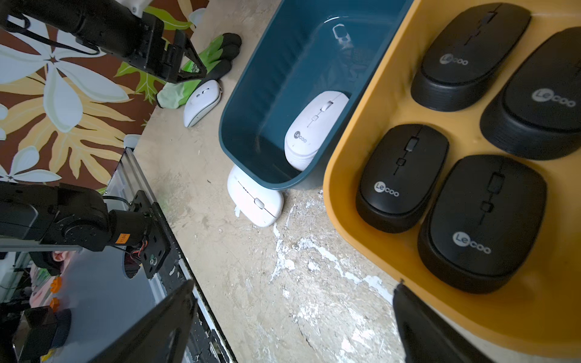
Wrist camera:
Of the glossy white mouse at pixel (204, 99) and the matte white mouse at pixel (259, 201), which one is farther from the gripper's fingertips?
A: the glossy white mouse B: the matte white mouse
A
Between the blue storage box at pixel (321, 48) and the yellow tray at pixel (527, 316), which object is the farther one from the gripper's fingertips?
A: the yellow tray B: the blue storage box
B
